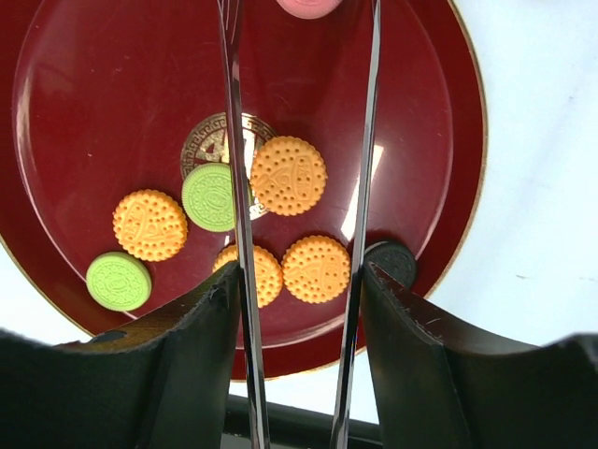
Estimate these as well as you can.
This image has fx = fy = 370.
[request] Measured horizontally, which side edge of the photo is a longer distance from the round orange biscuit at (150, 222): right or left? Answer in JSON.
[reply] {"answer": "right"}
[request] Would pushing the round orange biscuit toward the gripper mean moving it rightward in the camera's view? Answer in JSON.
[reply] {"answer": "yes"}
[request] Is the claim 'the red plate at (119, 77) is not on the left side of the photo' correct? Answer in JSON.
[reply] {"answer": "no"}
